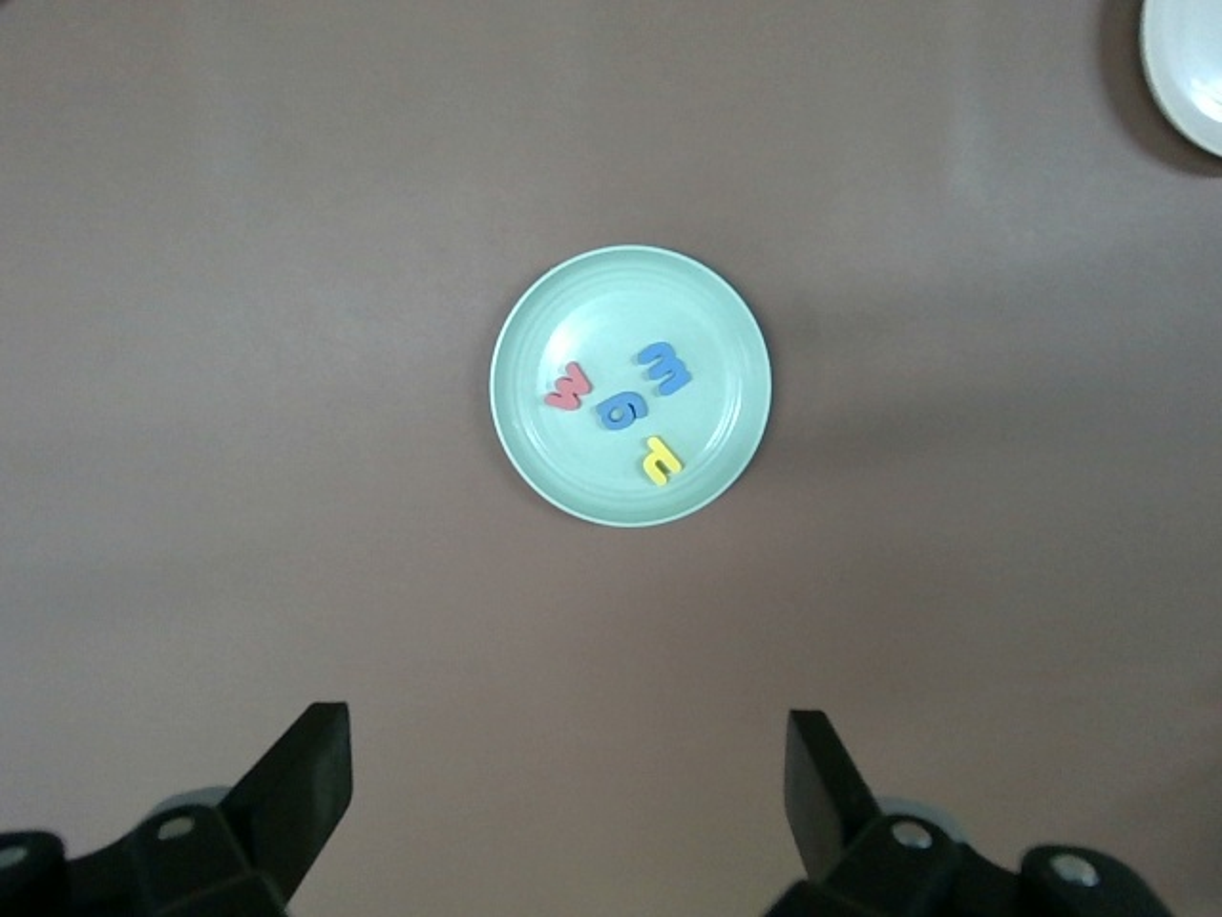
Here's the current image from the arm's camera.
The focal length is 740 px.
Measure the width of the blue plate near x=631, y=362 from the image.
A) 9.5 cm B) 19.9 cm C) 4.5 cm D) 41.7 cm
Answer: B)
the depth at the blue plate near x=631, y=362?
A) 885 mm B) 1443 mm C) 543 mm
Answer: C)
